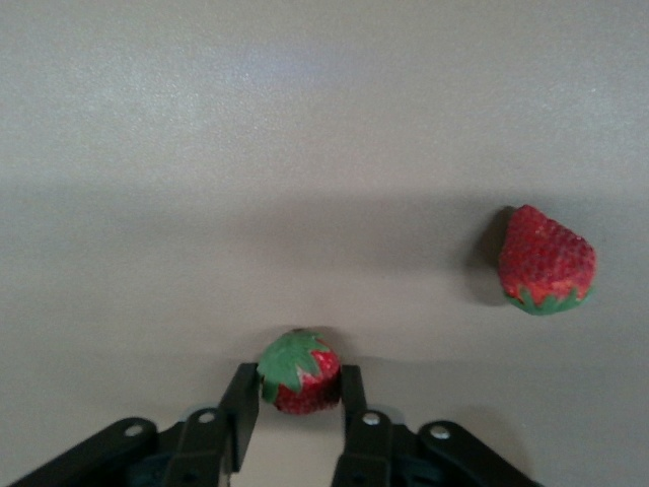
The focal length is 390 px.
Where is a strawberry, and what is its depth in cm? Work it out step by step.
Location: (549, 263)
Edge pixels: (518, 307), (567, 228)
Apparent span = sqrt((567 - 518)^2 + (307 - 228)^2) = 93 px
Actual span ≈ 3.2 cm
Depth = focal length * actual span / apparent span = 390 * 3.2 / 93 = 13.4 cm
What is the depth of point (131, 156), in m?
0.150
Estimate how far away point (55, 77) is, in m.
0.145
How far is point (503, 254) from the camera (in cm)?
14.4
